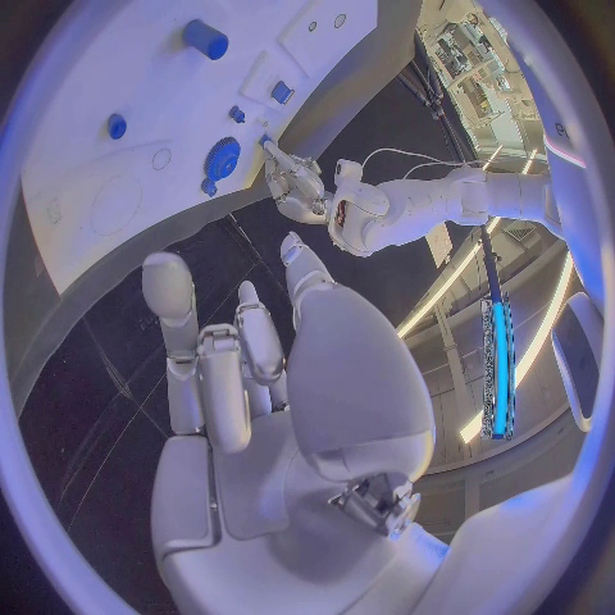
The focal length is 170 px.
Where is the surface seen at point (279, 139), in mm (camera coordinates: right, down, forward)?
(-46, -286, 299)

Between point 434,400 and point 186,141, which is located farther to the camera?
point 434,400

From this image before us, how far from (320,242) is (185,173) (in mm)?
883

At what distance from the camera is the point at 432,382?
2.40m

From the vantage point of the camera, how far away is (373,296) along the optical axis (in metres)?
1.11

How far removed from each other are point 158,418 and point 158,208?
0.64 metres

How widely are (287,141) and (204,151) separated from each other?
0.24 meters

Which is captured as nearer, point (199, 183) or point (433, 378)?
point (199, 183)

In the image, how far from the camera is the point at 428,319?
254.3 cm

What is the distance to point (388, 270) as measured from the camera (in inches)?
41.55

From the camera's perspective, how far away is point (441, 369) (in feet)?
7.55

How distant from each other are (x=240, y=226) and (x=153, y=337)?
60.6cm

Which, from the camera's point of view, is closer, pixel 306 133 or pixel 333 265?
pixel 306 133

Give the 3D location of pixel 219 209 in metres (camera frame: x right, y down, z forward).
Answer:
(-0.181, -0.173, 0.334)

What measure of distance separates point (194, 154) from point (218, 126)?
0.04 m

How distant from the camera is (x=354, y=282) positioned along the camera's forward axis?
108.2 centimetres

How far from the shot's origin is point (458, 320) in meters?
2.35

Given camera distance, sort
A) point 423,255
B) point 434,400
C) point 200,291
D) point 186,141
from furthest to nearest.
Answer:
1. point 434,400
2. point 423,255
3. point 200,291
4. point 186,141

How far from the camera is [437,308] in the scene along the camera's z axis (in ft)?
7.88

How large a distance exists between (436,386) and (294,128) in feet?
11.11

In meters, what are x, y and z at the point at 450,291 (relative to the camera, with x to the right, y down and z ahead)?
(2.751, -0.236, 2.505)

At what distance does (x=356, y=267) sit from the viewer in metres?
1.05

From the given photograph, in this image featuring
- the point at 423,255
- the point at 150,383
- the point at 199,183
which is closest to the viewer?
the point at 199,183
